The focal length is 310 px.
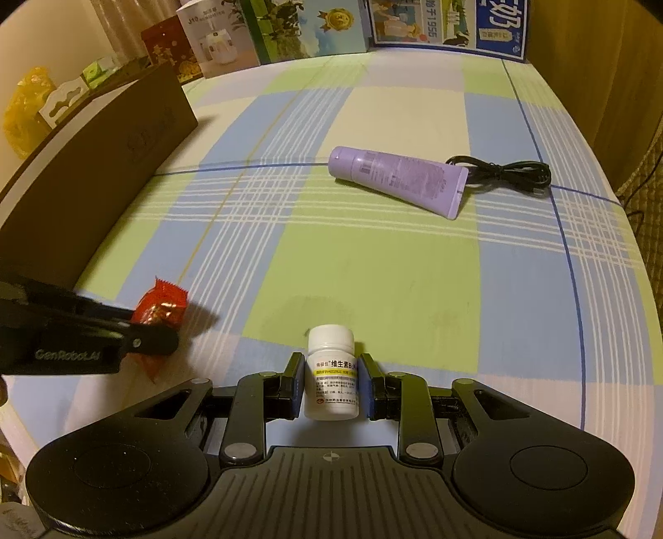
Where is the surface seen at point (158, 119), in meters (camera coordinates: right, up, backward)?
(-0.222, 0.213, -0.308)

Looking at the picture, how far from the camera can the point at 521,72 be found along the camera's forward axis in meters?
0.337

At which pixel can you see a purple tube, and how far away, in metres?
(398,178), 0.223 metres

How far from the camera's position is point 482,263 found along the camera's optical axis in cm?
19.3

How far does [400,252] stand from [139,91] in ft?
1.155

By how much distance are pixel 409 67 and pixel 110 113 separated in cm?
40.7

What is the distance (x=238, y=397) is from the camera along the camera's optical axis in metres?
0.081

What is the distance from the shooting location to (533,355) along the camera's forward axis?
0.154m

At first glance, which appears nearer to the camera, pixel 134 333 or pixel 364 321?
pixel 134 333

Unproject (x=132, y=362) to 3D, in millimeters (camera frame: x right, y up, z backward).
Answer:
(-153, -58, -197)

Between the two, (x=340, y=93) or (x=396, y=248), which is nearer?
(x=396, y=248)

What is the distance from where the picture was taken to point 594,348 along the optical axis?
0.474 feet

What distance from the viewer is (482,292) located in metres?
0.182

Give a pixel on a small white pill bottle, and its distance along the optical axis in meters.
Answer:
(331, 373), 0.129 meters

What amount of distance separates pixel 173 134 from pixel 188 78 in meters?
0.311

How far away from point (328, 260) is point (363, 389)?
0.115 metres

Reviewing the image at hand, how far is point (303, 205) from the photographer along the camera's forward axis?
249mm

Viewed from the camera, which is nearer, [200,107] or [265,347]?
[265,347]

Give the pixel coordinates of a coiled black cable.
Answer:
(509,176)

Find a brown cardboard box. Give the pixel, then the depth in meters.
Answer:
(95, 174), 0.250 meters

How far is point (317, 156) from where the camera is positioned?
0.281 m
